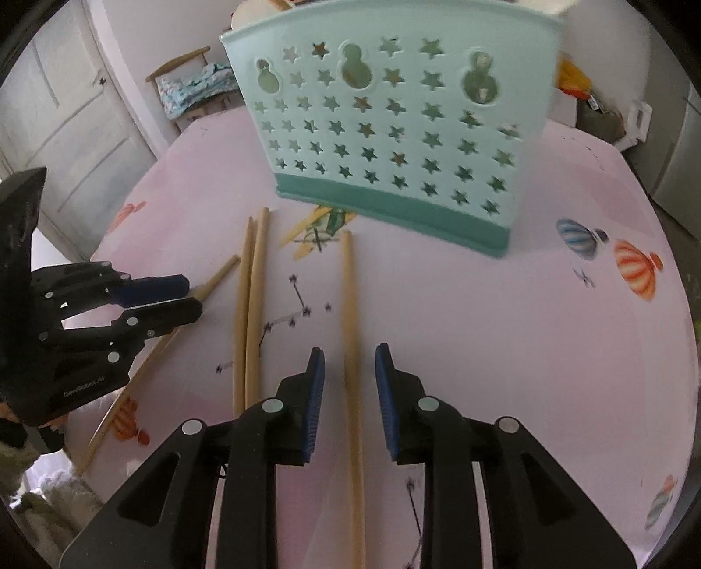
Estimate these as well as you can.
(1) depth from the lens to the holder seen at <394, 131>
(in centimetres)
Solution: 12.0 cm.
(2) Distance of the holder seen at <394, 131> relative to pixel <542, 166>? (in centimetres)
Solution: About 19.1 cm.
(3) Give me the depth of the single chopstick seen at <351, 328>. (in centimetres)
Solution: Maybe 14.0 cm.
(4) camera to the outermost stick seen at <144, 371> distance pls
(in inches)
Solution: About 5.6 in.
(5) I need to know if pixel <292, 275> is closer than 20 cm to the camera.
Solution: Yes
